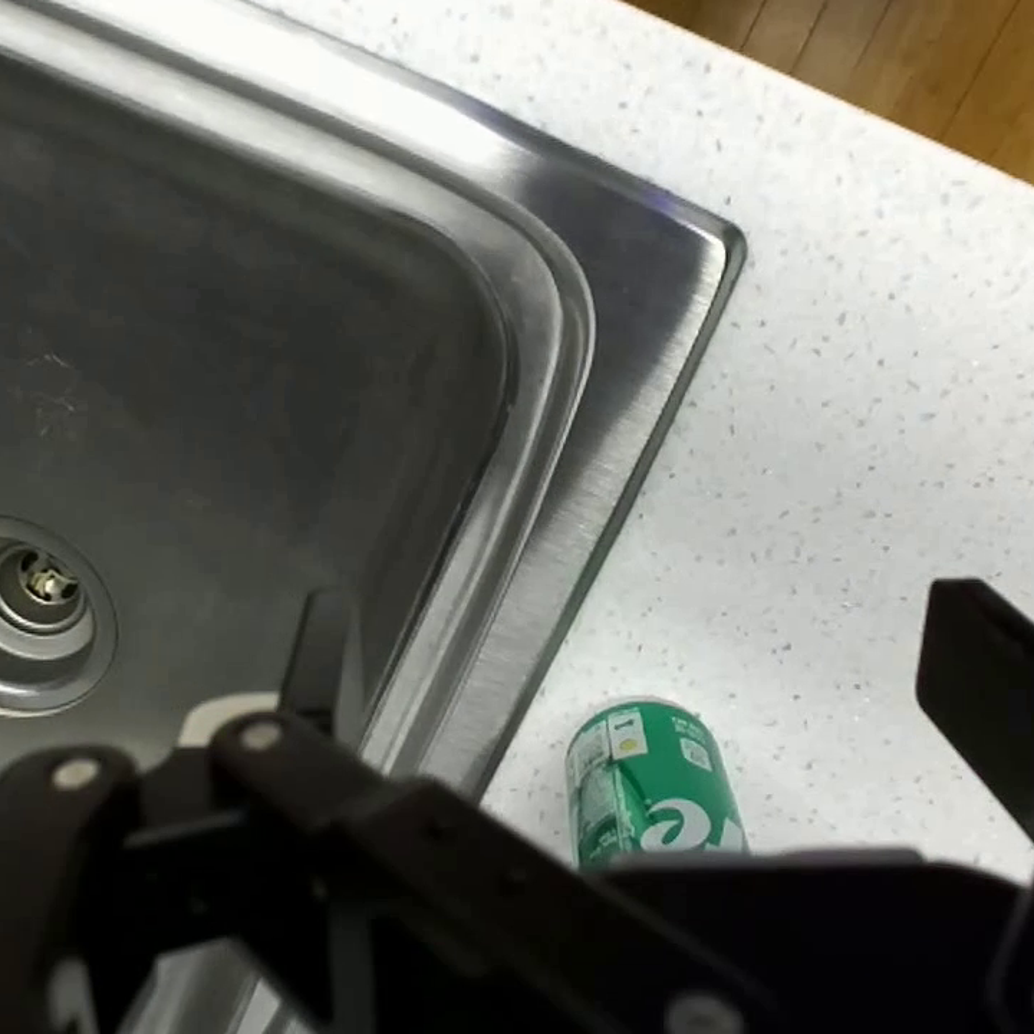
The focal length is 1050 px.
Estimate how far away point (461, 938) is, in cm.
8.1
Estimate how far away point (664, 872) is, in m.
0.10
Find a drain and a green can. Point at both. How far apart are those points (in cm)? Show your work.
Drain: pixel (3, 601), depth ≈ 53.7 cm
Green can: pixel (646, 777), depth ≈ 36.5 cm
Offset in the image plane ≈ 29.8 cm
Depth offset = 53.7 - 36.5 = 17.2 cm
Total distance = sqrt(offset in the image plane^2 + depth offset^2) = sqrt(29.8^2 + 17.2^2) = 34.4 cm
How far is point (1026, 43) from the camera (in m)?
1.11
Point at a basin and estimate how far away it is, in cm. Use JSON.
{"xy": [79, 325], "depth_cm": 46.6}
